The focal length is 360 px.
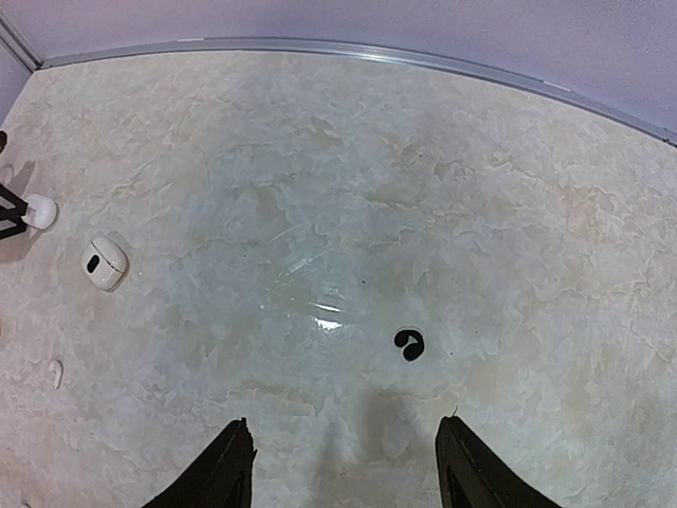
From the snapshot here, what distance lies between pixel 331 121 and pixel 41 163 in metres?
0.41

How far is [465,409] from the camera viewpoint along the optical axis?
278mm

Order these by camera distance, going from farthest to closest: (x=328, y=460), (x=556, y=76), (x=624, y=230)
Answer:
(x=556, y=76), (x=624, y=230), (x=328, y=460)

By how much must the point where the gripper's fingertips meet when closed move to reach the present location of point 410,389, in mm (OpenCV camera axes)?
(59, 63, 192)

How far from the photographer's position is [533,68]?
38.3cm

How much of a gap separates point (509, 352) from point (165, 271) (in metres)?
0.33

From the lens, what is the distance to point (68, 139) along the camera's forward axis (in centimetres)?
38.4

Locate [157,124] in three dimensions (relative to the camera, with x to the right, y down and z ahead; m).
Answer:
(-0.220, -0.154, 0.378)

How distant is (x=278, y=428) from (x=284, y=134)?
285 millimetres

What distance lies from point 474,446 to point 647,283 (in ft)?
1.27

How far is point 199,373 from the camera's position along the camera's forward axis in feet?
0.97

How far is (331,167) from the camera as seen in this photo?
34.9 cm

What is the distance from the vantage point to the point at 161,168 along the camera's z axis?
1.175 feet

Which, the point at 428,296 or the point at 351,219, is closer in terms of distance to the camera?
the point at 428,296

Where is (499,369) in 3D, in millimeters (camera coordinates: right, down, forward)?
(141, 104, 287)

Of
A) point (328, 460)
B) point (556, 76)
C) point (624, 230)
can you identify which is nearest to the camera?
point (328, 460)

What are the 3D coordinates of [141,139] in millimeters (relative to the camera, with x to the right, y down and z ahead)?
(-238, -135, 373)

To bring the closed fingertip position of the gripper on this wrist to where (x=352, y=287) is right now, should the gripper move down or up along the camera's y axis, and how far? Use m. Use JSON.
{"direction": "up", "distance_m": 0.022}

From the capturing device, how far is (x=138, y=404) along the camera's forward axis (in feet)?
0.94

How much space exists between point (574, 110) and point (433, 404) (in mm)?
390

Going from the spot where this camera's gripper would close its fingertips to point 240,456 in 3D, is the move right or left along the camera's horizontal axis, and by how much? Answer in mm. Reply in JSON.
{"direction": "left", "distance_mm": 27}

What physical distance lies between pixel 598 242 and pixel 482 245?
0.14 m

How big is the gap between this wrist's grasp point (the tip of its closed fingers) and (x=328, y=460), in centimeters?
21.6

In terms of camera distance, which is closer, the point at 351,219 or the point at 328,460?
the point at 328,460

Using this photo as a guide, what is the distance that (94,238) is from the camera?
337 mm

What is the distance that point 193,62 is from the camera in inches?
16.02
